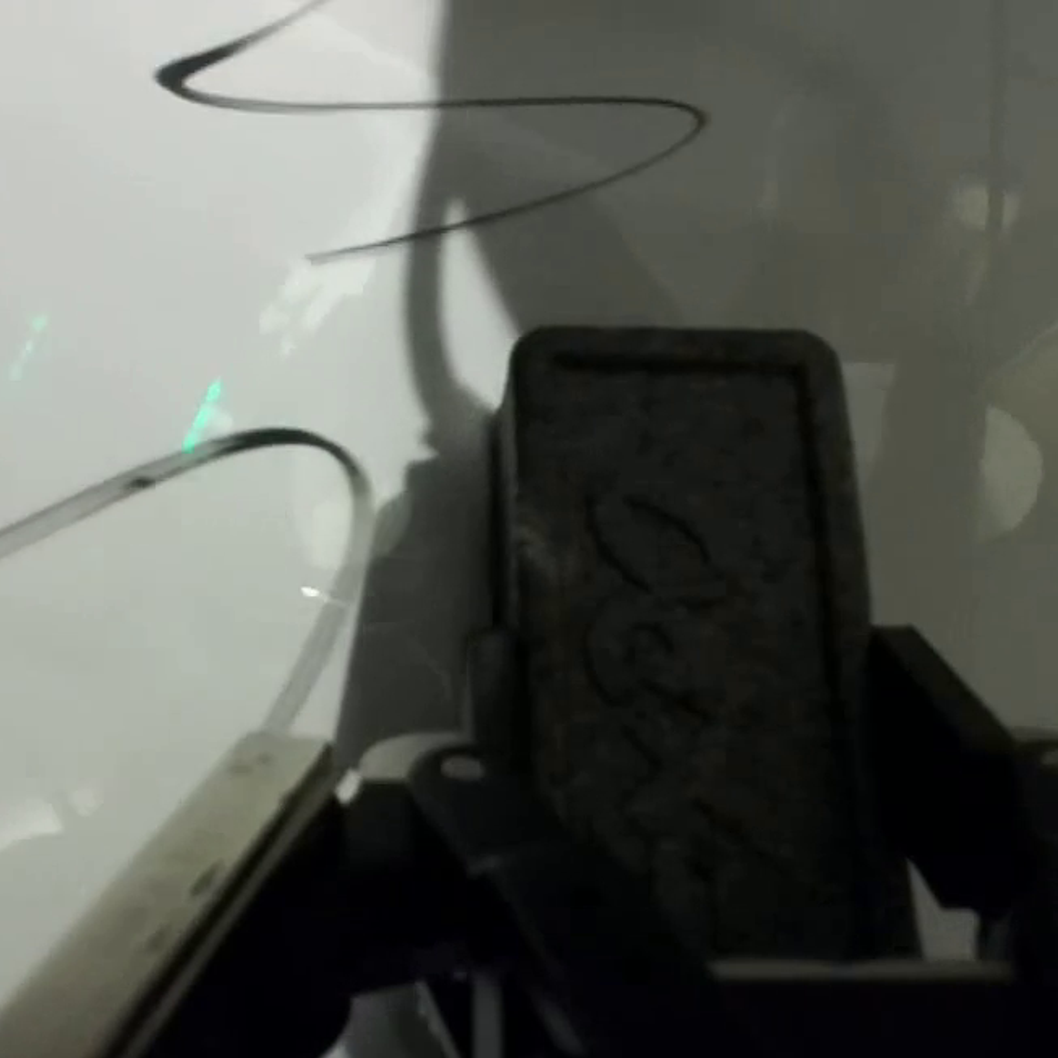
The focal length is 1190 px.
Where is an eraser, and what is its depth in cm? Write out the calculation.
Location: (687, 650)
Edges: (497, 671), (870, 623)
Size in pixels = sqrt((870 - 497)^2 + (671 - 623)^2) = 376 px
Physical size: about 5.0 cm
Depth = focal length * physical size / size in pixels = 1190 * 5.0 / 376 = 15.8 cm
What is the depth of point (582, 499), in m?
0.163
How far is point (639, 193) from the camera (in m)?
0.234
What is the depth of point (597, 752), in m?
0.147
